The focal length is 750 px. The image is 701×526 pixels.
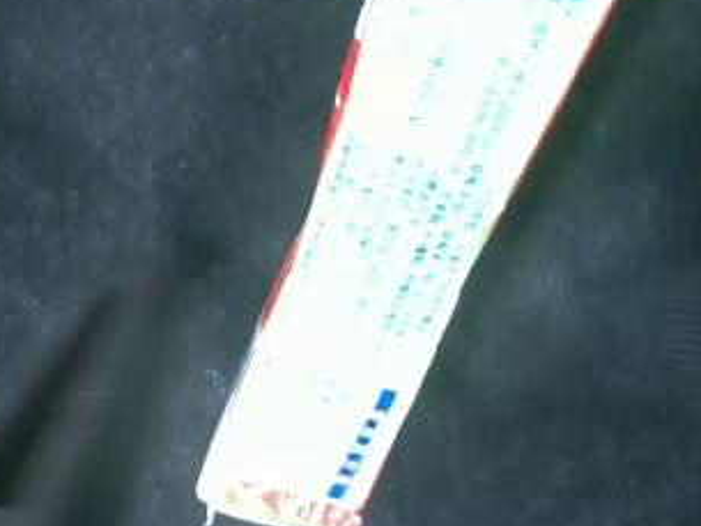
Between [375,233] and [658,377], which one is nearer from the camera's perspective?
[375,233]

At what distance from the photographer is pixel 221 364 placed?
0.457 ft

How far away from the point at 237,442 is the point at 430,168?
0.198 feet

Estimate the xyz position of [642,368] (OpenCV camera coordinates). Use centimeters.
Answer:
(5.3, 1.9, 13.2)

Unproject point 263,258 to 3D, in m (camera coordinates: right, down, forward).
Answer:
(-0.015, -0.001, 0.129)

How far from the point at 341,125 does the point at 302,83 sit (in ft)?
0.047

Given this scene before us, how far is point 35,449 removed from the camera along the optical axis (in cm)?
9.8

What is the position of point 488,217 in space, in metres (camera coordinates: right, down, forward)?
(0.020, -0.007, 0.110)

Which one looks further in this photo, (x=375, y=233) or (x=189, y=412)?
(x=189, y=412)

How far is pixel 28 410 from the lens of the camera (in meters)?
0.103

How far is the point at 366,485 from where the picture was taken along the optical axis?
136 mm

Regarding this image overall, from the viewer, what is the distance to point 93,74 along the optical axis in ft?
0.388

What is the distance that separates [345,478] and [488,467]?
30 mm

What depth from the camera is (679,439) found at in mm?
138

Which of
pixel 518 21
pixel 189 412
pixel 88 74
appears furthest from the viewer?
pixel 189 412

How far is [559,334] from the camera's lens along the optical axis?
0.131 metres

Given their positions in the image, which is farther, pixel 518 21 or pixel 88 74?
pixel 88 74

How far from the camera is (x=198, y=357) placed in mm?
139

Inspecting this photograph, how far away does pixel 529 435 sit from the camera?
140 mm

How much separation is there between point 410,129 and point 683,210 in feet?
0.159

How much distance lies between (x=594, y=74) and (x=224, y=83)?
0.056m

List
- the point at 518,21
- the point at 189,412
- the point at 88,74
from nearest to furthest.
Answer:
the point at 518,21
the point at 88,74
the point at 189,412

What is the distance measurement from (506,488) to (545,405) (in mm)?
21
